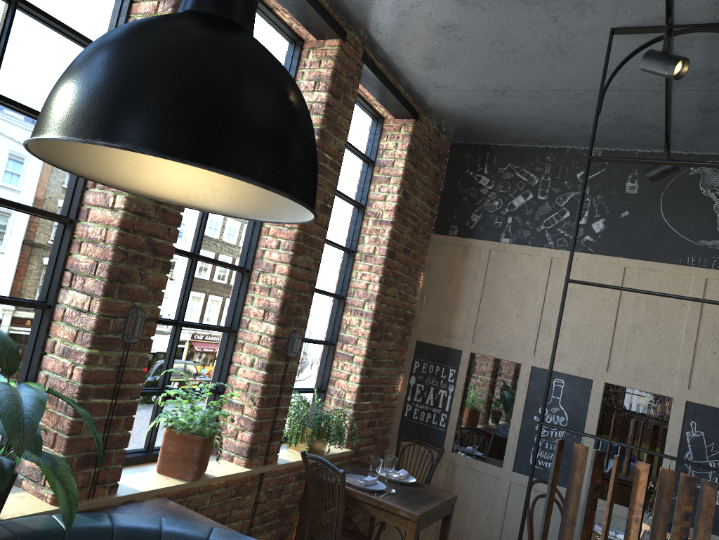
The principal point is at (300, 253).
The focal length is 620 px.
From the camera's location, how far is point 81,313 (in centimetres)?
232

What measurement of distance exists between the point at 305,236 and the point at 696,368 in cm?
276

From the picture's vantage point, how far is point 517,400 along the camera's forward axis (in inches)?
178

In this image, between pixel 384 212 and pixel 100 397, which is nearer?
pixel 100 397

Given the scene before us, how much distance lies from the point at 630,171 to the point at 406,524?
292 centimetres

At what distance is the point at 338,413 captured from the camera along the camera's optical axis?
436cm

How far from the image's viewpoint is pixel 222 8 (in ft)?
3.59

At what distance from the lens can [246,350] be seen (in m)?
3.38

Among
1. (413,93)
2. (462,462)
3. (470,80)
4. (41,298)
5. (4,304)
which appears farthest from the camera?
(462,462)

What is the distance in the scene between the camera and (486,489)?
4.53 m

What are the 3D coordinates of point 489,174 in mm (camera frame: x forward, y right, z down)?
(4969, 1516, -636)

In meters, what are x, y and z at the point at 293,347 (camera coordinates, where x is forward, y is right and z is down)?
(3.39, -0.04, 0.51)

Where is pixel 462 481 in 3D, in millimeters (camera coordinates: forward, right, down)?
(4622, 1211, 1695)

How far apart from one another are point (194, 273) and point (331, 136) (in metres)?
1.12

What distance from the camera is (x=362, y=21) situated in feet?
11.3

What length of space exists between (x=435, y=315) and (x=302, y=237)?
1.98 meters

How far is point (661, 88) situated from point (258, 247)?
242 cm

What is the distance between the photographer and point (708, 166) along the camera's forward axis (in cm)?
269

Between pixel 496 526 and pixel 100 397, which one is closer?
pixel 100 397

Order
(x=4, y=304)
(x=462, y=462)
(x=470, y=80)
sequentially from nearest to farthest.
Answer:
(x=4, y=304) < (x=470, y=80) < (x=462, y=462)

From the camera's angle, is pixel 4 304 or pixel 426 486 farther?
pixel 426 486

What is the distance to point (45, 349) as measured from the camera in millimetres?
2385

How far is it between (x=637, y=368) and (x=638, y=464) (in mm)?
1797
